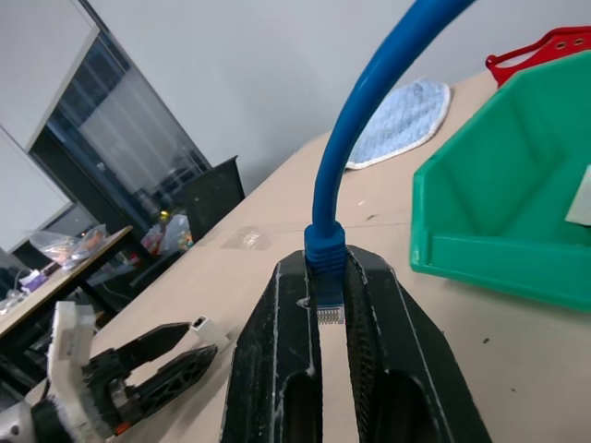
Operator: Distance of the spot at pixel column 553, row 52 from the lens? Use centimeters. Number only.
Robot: 36.1
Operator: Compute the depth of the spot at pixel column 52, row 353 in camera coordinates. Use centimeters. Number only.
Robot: 26.1
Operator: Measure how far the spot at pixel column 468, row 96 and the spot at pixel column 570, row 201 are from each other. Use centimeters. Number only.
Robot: 32.5
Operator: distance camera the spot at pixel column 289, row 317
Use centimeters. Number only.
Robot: 6.6
